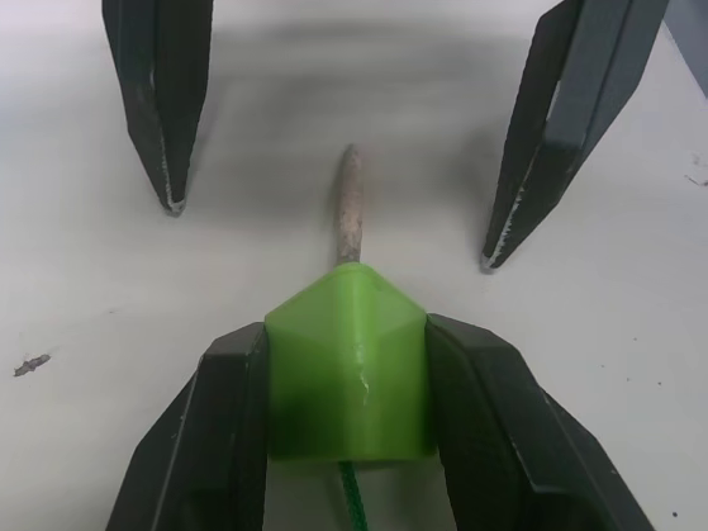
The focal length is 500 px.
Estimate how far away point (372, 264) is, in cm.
10.9
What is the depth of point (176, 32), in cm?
10.0
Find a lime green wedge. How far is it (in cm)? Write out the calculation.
Position in the image: (346, 364)
Edges: (346, 264), (353, 461)
Apparent size = √((353 - 346)² + (461 - 264)²) = 197 px
Physical size ≈ 3.2 cm
Depth = focal length · physical size / apparent size = 500 · 3.2 / 197 = 8.1 cm
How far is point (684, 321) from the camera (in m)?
0.102
